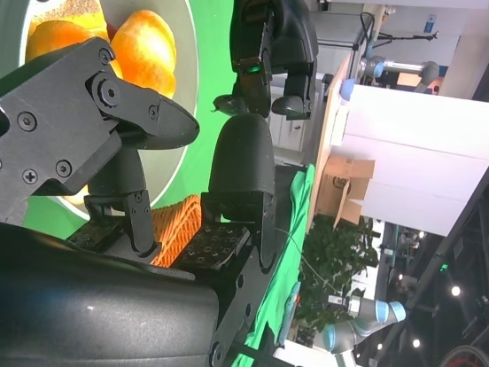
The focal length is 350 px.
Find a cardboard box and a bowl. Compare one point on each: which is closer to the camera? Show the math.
Cardboard box: pixel (345, 177), depth ≈ 225.0 cm
Bowl: pixel (160, 166), depth ≈ 36.2 cm
Comparison: 36.2 < 225.0
Closer to the camera: bowl
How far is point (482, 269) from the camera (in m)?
4.470
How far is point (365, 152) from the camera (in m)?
2.324
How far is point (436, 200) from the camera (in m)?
2.381
